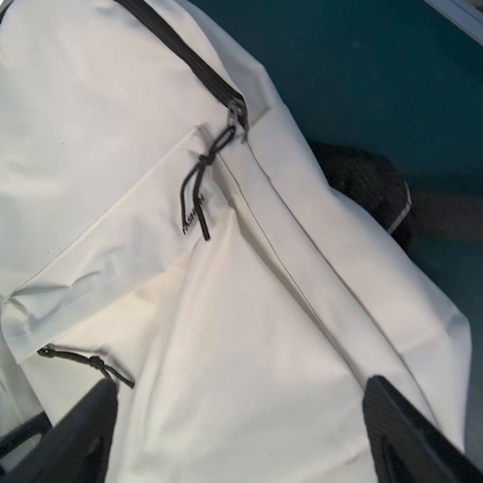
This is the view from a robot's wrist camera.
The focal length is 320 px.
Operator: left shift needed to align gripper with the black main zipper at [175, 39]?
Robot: Yes.
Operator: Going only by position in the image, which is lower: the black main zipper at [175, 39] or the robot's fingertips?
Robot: The robot's fingertips.
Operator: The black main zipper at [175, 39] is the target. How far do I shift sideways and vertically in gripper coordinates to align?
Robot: Left 4.5 cm, up 10.1 cm.
